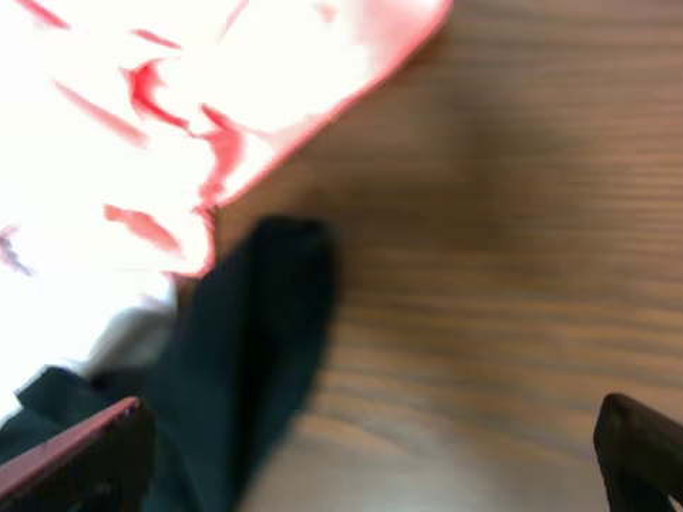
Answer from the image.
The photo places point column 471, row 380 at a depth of 20.5 centimeters.
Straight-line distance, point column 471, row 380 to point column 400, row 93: 15.0 centimeters.
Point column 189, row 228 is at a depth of 23.9 centimeters.
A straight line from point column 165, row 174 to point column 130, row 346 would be 8.8 centimeters long.
